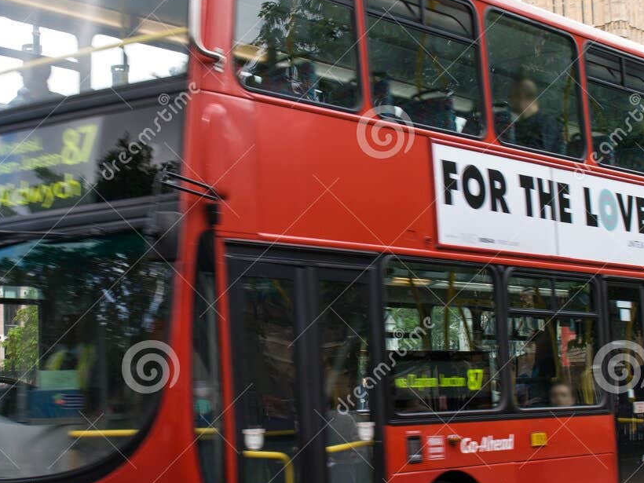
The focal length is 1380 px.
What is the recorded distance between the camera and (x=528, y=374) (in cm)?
985

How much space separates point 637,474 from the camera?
436 inches

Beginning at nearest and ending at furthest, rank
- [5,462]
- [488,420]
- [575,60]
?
[5,462] → [488,420] → [575,60]

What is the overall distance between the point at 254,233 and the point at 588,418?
3.98 metres

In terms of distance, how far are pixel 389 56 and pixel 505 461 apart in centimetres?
285

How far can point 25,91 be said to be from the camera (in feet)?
25.8

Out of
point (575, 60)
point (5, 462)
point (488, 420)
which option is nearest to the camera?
point (5, 462)

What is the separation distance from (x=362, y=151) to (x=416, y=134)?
63 cm

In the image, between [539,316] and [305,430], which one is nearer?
[305,430]

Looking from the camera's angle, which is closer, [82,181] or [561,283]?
[82,181]

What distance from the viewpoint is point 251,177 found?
7651 millimetres

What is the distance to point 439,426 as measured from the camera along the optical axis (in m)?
8.87

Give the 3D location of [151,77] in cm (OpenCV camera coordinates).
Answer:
(-92, -89, 749)

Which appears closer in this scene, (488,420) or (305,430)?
(305,430)

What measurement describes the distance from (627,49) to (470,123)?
2839 millimetres

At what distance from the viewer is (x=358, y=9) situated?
29.0 feet

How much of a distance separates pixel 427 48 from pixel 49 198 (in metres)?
3.07

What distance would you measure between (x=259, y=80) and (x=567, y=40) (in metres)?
3.94

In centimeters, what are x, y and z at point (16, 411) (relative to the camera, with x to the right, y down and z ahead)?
(-162, 90, 725)

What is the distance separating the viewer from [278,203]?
7.84 metres

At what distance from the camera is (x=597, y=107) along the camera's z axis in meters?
11.2

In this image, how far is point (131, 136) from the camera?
7.42 m

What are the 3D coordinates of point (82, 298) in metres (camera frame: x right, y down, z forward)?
(-1.26, 0.30, 7.23)
